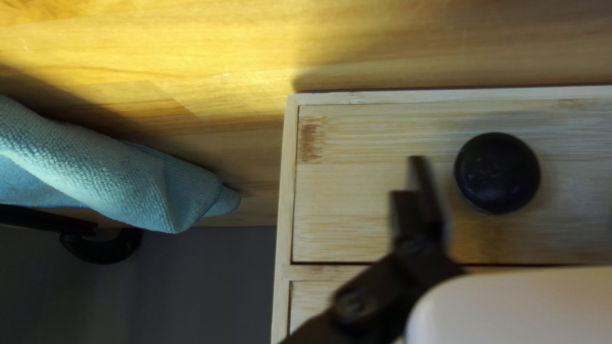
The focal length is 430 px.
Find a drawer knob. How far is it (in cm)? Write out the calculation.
Pixel: (496, 173)
Endpoints: (478, 134), (516, 210)
Span in pixels = √((516 − 478)² + (210 − 134)²) = 85 px
Actual span ≈ 3.1 cm
Distance = focal length × actual span ÷ span in pixels = 430 × 3.1 ÷ 85 = 15.7 cm
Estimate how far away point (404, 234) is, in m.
0.11
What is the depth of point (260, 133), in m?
0.26
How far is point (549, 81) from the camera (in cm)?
18.9
